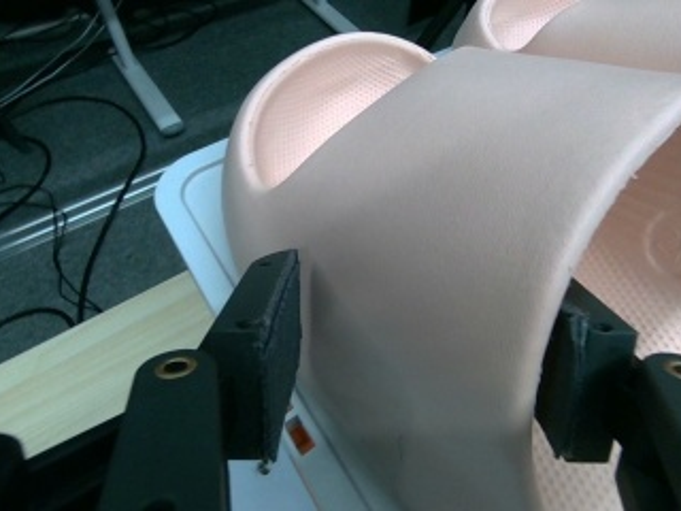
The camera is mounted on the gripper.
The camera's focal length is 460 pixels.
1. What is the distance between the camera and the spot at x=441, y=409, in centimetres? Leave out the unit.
7.5
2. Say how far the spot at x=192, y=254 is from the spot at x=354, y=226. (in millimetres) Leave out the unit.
87
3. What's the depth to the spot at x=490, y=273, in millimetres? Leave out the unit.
67
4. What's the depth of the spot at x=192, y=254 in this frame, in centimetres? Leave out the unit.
15.8
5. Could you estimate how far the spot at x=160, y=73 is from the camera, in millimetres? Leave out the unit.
1572
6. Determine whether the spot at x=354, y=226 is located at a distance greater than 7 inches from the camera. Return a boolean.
false
